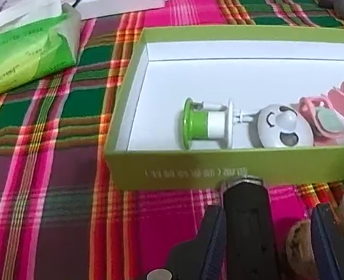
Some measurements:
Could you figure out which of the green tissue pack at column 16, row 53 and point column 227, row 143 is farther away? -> The green tissue pack at column 16, row 53 is deeper.
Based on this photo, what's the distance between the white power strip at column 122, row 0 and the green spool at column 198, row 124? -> Best guess: 26.9 centimetres.
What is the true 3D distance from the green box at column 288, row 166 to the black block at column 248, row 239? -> 5.1 centimetres
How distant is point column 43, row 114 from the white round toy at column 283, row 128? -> 19.7 centimetres or so.
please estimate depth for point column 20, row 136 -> It's 25.2 centimetres away.
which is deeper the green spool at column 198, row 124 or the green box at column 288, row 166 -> The green spool is the more distant one.
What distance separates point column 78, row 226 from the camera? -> I'd say 18.9 centimetres.
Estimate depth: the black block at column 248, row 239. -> 14.9 centimetres from the camera.
